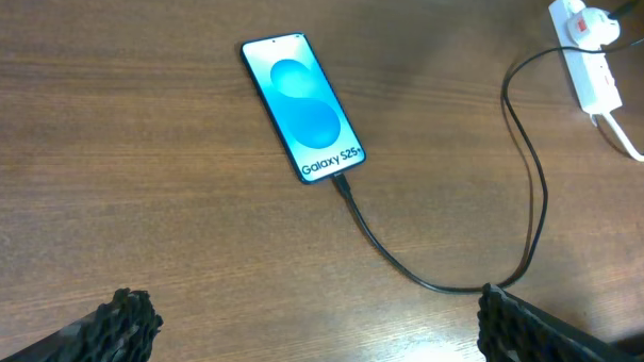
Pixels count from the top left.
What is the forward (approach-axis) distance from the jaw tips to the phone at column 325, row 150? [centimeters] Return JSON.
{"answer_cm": 24.5}
